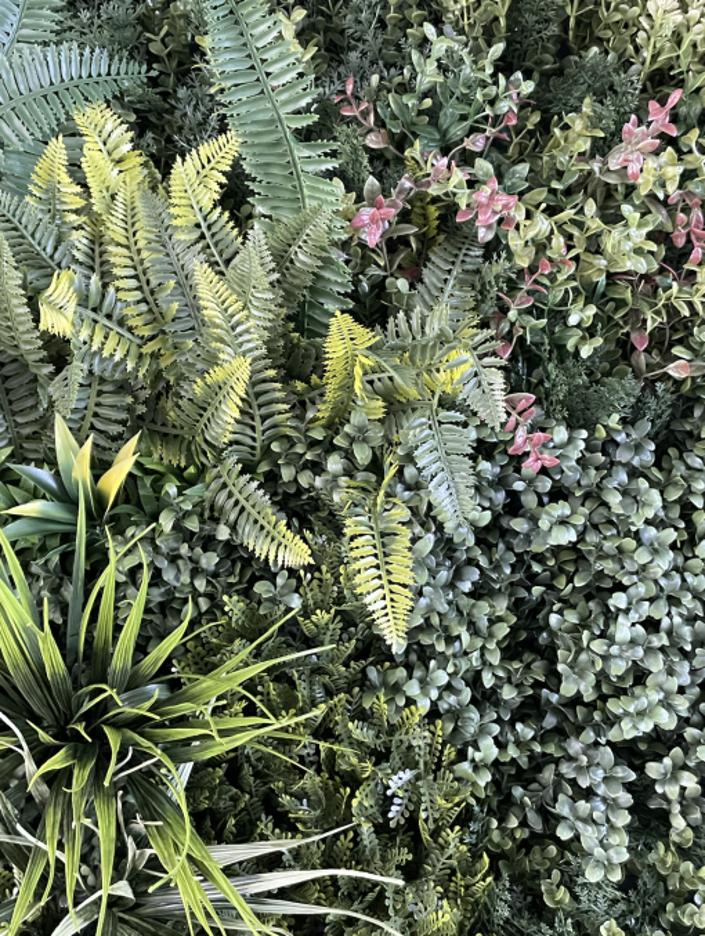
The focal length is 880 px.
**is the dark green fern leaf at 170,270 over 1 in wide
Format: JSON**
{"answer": true}

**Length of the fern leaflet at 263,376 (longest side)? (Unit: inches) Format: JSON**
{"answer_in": 6.6}

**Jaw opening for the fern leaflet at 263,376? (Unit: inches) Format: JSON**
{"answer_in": 2.0}

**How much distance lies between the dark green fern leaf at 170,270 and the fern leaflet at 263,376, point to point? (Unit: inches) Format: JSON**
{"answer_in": 5.1}

